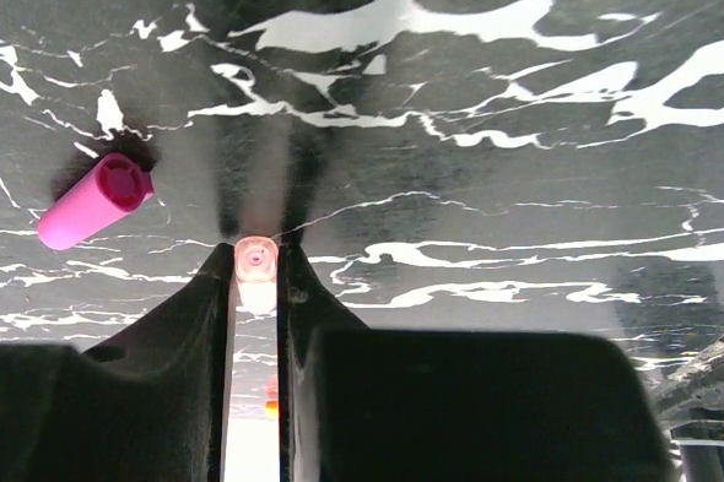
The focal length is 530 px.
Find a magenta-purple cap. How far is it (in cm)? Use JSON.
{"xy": [95, 204], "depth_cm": 10.5}
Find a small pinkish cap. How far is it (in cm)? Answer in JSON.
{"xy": [255, 256], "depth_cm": 14.1}
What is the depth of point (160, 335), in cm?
8.2
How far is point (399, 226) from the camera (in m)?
0.13
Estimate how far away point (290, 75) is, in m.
0.08
